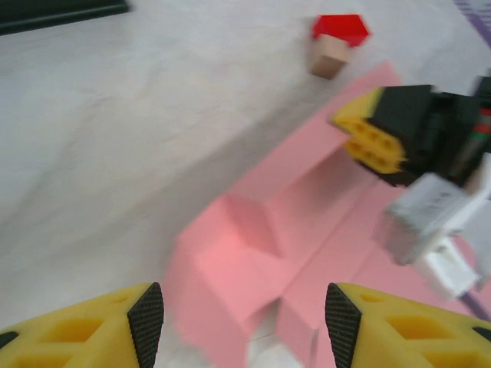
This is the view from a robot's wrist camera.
Looking at this photo directly, which side of the picture is the red block at (347, 27) on, right or left?
(A) right
(B) left
Answer: (A)
Suppose the red block at (347, 27) is slid to the right in the camera's view while the gripper stays still. Relative to the gripper, is the red block at (347, 27) moving toward it or away from it?
(A) toward it
(B) away from it
Answer: (B)
Which vertical edge of the frame is the closest one to the small tan wooden block at (331, 51), right or left?
(A) right
(B) left
Answer: (A)
